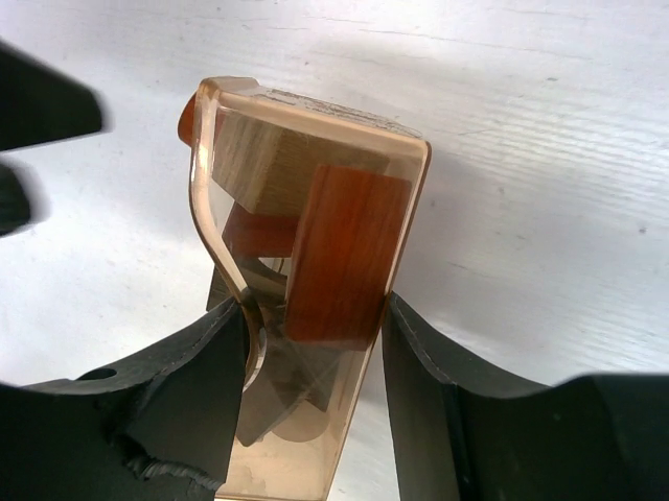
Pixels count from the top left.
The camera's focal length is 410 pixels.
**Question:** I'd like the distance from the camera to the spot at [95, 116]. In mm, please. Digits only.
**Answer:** 137

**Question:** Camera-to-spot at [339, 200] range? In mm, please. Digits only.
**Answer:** 121

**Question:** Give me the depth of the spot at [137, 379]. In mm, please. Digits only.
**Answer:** 70

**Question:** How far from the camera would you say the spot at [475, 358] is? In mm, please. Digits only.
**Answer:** 88

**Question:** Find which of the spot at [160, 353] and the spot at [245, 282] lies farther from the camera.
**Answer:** spot at [245, 282]

